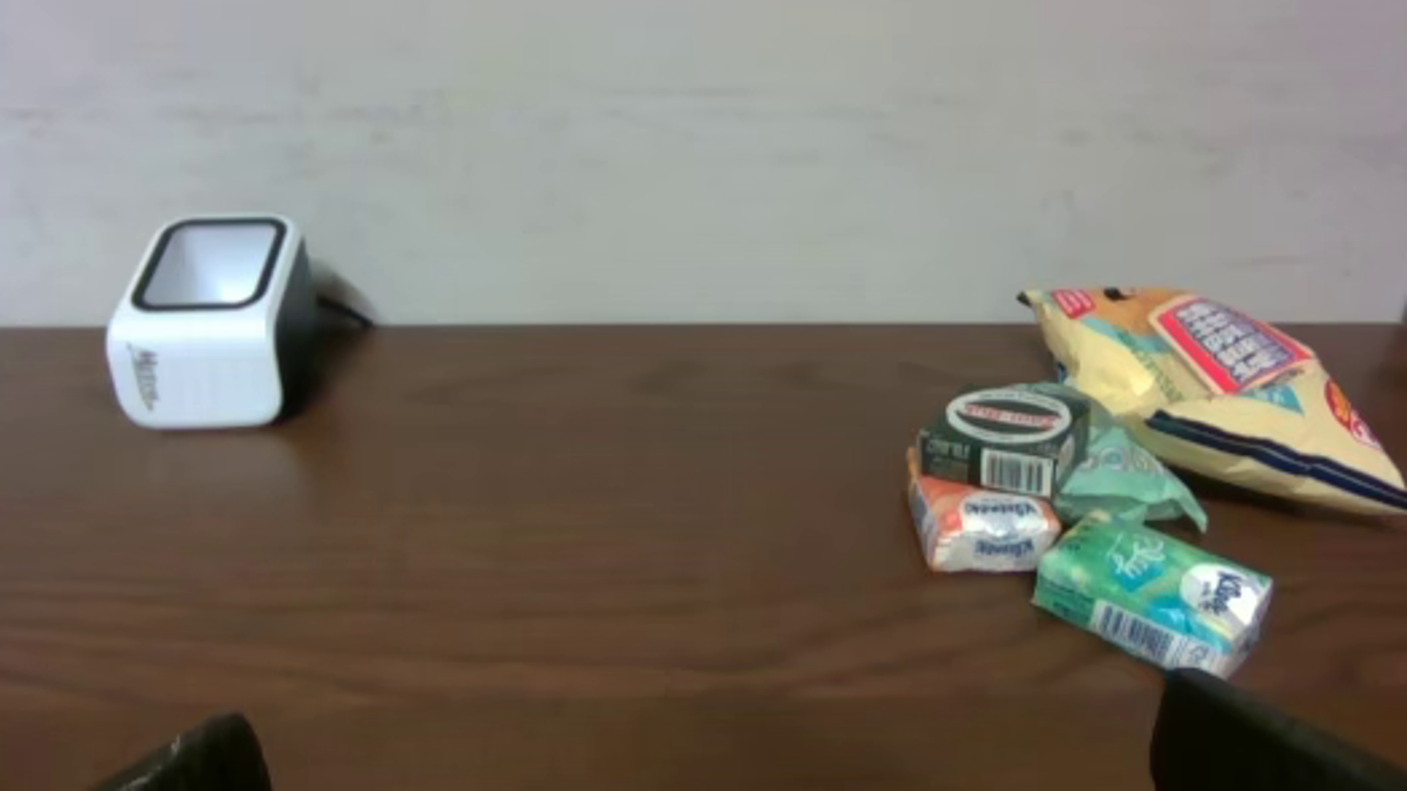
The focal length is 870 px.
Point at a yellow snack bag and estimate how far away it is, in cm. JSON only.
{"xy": [1167, 374], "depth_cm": 47.8}
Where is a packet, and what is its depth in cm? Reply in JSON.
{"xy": [1161, 596], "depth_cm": 32.7}
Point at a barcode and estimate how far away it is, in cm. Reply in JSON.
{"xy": [1019, 473], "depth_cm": 38.5}
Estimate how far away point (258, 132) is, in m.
0.548
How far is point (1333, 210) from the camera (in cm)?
60.3
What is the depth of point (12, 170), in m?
0.556
